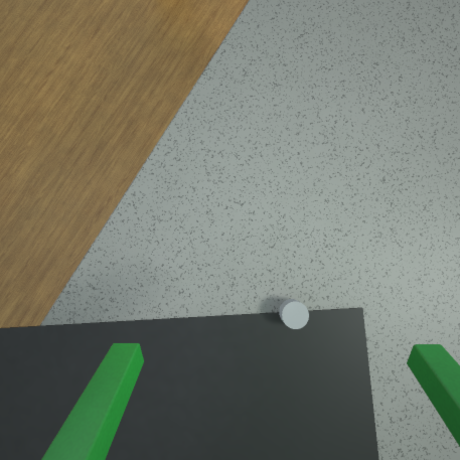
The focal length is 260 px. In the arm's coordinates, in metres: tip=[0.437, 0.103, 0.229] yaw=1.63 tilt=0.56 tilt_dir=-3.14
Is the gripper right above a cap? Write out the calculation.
Cap: at (294, 313)
Where the gripper would land: (251, 300)
Offset right in the picture ≈ 0.034 m
Offset up in the picture ≈ -0.008 m
Picture right, in the arm's axes = (cos(yaw), sin(yaw)) = (cos(1.63), sin(1.63)) = (-0.059, 0.998)
Picture up, in the arm's axes = (-sin(yaw), cos(yaw)) = (-0.998, -0.059)
Move = offset right × picture right + offset up × picture up = 0.034 × (-0.059, 0.998) + (-0.008) × (-0.998, -0.059) = (0.006, 0.034) m
Goal = tip + move = (0.437, 0.103) + (0.006, 0.034) = (0.443, 0.137) m
Length of the move = √(0.006² + 0.034²) = 0.035 m
Lined up (within 0.02 m)? 0.035 ≥ 0.02, so no
